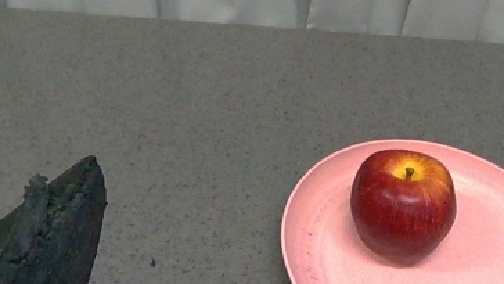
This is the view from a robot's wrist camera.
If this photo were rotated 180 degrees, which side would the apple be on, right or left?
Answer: left
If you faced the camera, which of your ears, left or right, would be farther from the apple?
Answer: right
